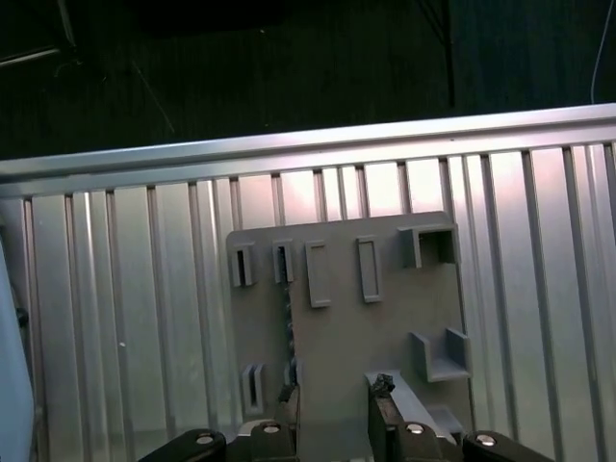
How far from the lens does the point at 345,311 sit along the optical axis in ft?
1.141

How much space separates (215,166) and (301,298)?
0.483 ft

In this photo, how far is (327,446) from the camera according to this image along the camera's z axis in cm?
34.8

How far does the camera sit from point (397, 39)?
3.796 feet

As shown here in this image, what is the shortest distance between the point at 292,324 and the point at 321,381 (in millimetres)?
59

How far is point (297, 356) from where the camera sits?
0.347 meters

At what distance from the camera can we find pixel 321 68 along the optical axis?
1150mm

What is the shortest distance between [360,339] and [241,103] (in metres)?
0.965

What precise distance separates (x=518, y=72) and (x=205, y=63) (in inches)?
37.68

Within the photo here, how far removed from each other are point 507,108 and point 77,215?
119.9cm

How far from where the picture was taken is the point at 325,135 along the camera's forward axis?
0.359 m

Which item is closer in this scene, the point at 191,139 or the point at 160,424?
the point at 160,424

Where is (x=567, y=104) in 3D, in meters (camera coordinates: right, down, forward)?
(0.797, -0.402, 1.152)

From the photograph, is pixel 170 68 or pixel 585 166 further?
pixel 170 68

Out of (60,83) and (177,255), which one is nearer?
(177,255)

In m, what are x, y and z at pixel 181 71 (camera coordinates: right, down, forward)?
(-0.379, -0.498, 1.149)

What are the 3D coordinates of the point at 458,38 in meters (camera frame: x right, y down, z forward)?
(0.470, -0.610, 1.169)

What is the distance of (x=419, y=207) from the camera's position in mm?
357

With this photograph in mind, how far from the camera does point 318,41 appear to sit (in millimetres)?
1157

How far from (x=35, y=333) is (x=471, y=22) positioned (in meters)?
1.355

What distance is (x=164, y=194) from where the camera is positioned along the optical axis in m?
0.358
